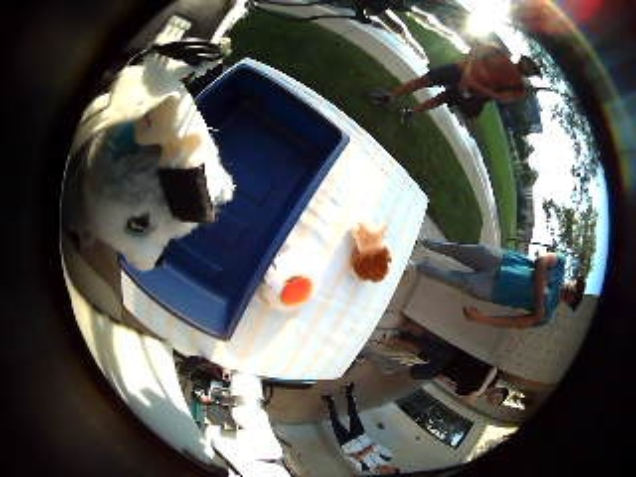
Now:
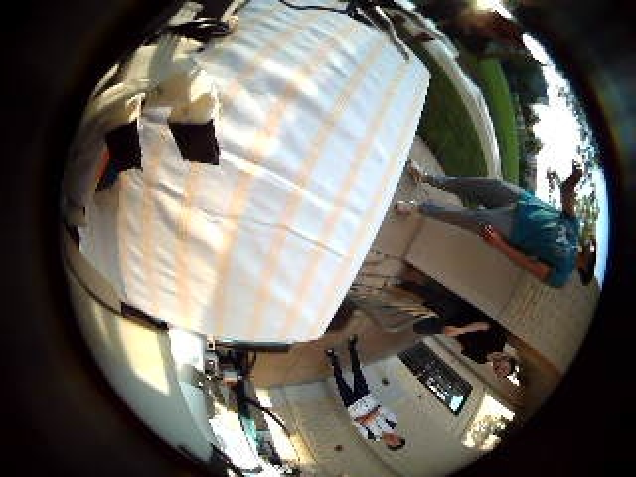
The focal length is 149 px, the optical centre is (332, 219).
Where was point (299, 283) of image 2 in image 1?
[338, 347]
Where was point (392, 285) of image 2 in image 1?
[391, 336]
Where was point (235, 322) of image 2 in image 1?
[297, 369]
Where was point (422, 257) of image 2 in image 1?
[418, 311]
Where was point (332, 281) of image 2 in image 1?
[355, 345]
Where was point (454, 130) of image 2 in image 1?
[449, 191]
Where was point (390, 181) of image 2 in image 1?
[391, 292]
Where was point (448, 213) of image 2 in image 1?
[440, 275]
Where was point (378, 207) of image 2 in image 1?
[384, 306]
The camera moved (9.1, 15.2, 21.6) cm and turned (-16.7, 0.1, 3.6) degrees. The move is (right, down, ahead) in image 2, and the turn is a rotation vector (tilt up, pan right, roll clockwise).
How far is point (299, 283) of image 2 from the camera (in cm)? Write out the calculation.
In image 1: (338, 347)
Lens distortion: too large to triangulate
Depth by eye ≈ 22.7 cm
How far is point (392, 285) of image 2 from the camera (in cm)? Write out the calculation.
In image 1: (391, 336)
Lens distortion: too large to triangulate
Depth by eye ≈ 169.1 cm
